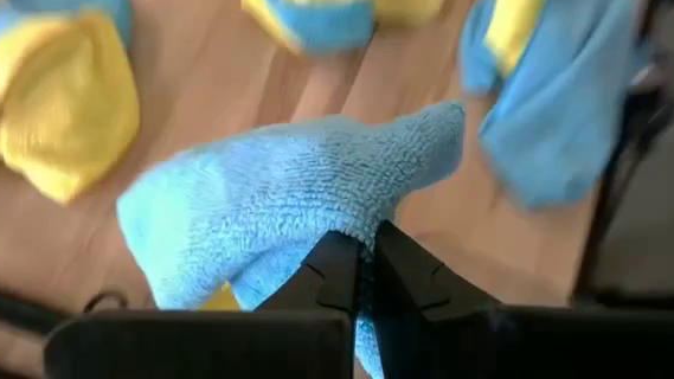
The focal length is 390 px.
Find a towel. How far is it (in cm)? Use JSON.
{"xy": [547, 132], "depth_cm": 39.8}
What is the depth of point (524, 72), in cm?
38.9
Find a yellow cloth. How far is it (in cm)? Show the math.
Location: (43, 107)
Endpoints: (42, 17), (42, 192)
Size in pixels = 192 - 17 = 175 px
Actual size: about 14.2 cm
Distance = focal length * actual size / size in pixels = 390 * 14.2 / 175 = 31.6 cm
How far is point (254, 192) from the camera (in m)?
0.114
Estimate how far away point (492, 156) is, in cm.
41.2
